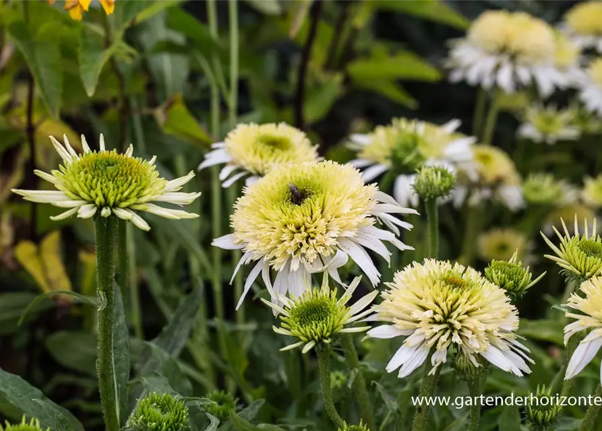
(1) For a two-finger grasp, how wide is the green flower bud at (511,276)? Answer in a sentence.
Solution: My estimate is 2.2 centimeters.
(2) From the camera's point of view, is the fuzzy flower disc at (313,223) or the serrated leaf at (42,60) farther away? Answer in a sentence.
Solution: The serrated leaf is further.
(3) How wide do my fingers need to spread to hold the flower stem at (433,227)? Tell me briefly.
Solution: Probably around 0.5 centimeters.
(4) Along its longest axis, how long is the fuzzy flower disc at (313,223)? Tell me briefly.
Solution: 8.9 centimeters end to end.
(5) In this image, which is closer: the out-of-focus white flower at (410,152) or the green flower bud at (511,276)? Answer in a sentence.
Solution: The nearer one is the green flower bud.
